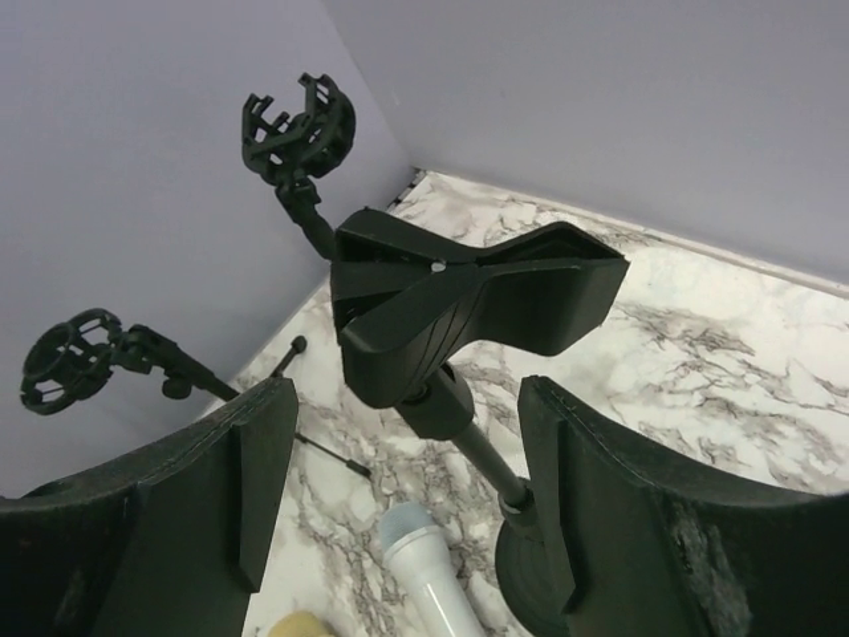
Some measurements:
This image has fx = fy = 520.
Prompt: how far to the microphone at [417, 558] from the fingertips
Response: roughly 25.9 centimeters

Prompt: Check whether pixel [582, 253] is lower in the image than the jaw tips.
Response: no

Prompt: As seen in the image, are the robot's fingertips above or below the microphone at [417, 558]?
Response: above

